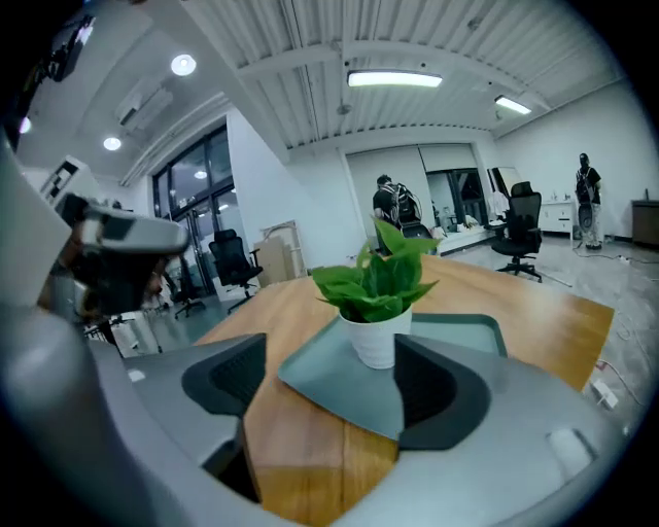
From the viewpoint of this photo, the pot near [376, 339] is 7.4 in away.
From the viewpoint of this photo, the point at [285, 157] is 104.4 in away.
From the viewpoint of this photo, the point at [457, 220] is 128.0 in away.
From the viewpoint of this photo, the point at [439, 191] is 122.9 in away.
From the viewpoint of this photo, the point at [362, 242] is 118.7 in away.
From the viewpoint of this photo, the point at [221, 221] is 133.4 in away.
